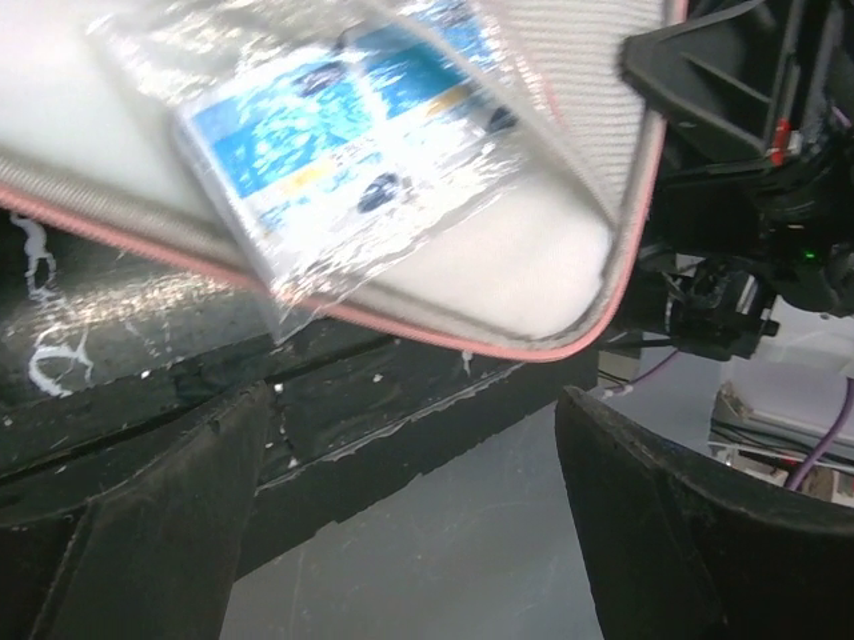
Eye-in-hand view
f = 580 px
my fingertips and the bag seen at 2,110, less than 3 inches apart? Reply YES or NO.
NO
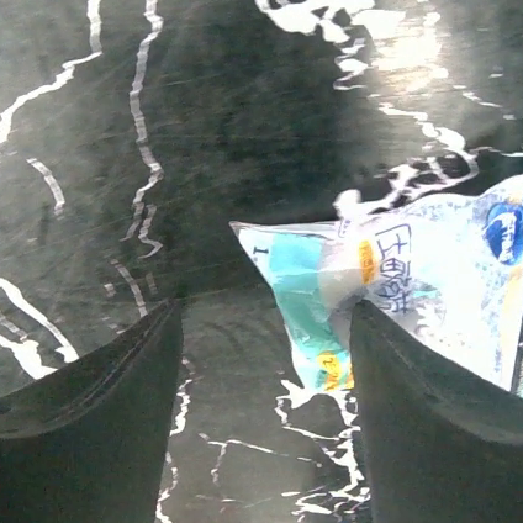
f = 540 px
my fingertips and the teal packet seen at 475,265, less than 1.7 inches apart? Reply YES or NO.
NO
